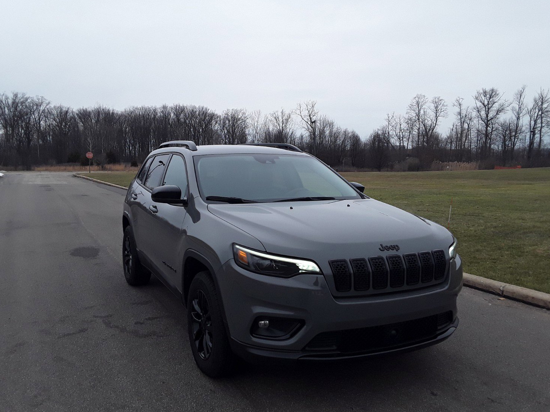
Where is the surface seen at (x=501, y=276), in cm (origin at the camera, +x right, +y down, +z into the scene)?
(315, 99, 614)

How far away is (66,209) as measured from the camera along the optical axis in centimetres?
1540

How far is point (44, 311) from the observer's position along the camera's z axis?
492cm

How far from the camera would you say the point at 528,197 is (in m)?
18.3

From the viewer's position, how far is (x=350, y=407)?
3.00 m

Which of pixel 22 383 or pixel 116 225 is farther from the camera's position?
pixel 116 225

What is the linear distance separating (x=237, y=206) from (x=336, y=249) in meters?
1.17

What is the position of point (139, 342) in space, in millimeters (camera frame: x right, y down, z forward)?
(-1252, 1265, 4085)

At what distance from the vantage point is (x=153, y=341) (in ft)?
13.5

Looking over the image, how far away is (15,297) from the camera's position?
5416mm

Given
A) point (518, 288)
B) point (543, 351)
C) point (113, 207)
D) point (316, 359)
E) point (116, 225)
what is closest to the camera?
point (316, 359)

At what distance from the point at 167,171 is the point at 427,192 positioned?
62.0 feet

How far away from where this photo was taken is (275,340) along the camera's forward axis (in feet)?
9.36

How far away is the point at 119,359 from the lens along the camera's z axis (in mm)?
3729

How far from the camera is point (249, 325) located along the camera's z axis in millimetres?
2878

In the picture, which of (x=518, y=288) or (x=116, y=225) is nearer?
(x=518, y=288)

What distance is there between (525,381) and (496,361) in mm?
324

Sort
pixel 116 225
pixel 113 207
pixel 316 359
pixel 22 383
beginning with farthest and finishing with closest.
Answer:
pixel 113 207, pixel 116 225, pixel 22 383, pixel 316 359

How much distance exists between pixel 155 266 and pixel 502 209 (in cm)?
1228

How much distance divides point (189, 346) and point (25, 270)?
13.4 feet

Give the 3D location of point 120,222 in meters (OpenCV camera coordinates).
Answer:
(-4.19, 0.45, 11.95)

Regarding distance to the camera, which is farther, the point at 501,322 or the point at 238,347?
the point at 501,322

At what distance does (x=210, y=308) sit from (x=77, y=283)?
3647 millimetres
